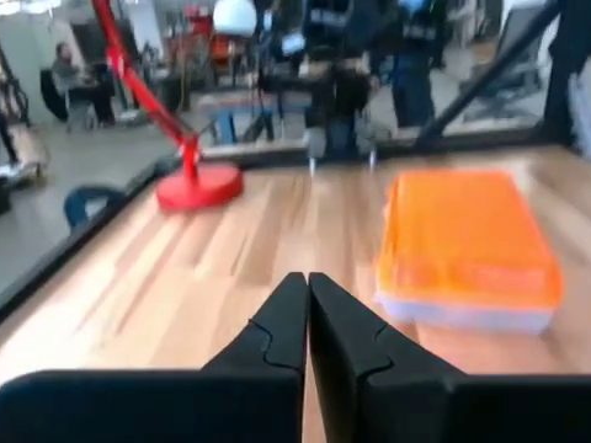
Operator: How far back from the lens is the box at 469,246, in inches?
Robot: about 13.0 inches
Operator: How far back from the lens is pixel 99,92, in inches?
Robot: about 182.5 inches
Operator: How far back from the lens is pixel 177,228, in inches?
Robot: about 22.3 inches
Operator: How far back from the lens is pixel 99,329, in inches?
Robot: about 14.9 inches
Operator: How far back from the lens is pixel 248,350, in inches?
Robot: about 2.5 inches
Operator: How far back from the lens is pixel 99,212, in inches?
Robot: about 24.3 inches
